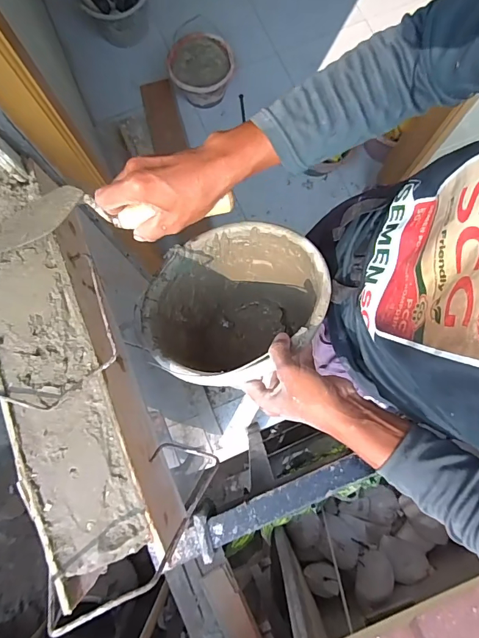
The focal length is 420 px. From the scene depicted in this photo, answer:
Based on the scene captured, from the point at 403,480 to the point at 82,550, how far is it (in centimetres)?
32.6

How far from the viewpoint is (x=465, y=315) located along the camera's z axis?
0.863ft

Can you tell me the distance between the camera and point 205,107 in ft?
5.28

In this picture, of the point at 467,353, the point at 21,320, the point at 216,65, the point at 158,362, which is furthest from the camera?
the point at 216,65

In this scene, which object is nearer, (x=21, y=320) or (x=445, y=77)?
(x=445, y=77)

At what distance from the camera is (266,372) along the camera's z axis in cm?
49.4

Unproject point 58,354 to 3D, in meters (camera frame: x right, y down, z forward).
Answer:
(-0.200, 0.039, 0.461)

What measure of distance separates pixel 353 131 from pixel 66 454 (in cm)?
44.5

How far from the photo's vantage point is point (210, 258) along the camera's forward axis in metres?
0.65

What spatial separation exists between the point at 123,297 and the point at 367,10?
1522 mm

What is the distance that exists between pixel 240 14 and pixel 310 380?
175.7 centimetres

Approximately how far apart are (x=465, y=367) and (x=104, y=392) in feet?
1.15

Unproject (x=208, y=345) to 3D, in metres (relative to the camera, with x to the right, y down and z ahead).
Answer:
(-0.055, 0.045, 0.731)

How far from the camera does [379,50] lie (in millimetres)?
379

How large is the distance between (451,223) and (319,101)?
18.9 centimetres

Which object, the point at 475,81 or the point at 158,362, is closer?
the point at 475,81

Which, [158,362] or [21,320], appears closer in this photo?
[21,320]

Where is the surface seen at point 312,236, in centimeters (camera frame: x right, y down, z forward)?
(17.2, -19.5, 98.4)

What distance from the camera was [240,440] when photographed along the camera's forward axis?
1452mm

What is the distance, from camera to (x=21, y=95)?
45.8cm

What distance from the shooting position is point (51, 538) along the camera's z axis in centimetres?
42.7

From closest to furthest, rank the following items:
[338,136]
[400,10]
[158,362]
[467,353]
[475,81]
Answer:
[467,353] < [475,81] < [338,136] < [158,362] < [400,10]

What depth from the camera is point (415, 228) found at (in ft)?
1.24
